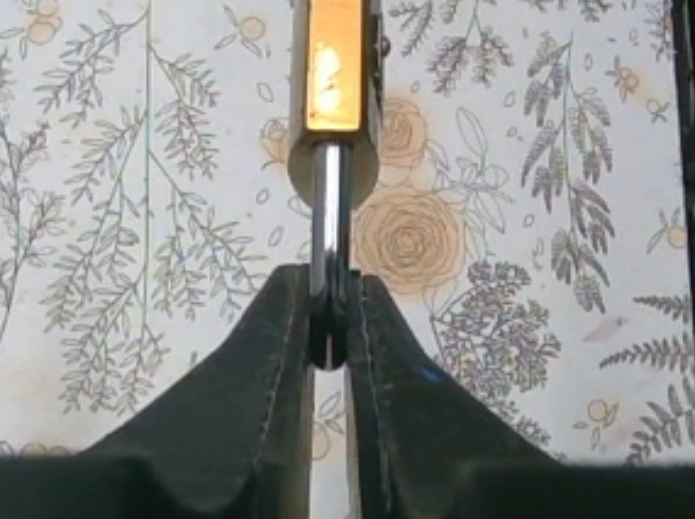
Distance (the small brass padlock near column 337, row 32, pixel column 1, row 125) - 0.25 metres.
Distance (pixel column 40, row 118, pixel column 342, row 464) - 0.16 metres.
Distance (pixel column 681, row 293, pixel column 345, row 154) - 0.27 metres.
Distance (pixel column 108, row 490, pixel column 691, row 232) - 0.36 metres.
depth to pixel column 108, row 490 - 0.04 metres.
